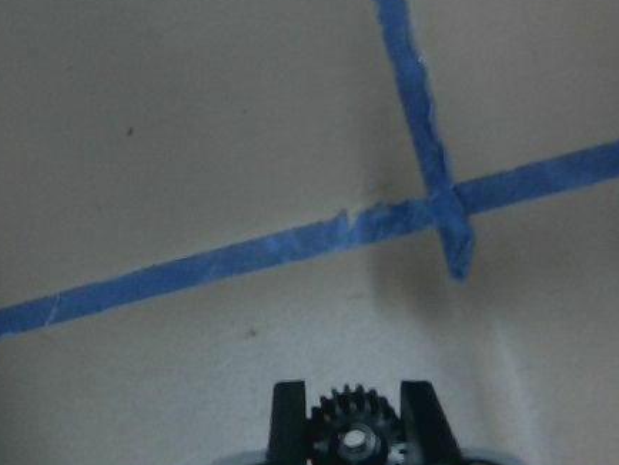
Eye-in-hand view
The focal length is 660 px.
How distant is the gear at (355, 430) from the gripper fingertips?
Close to 0.7 centimeters.
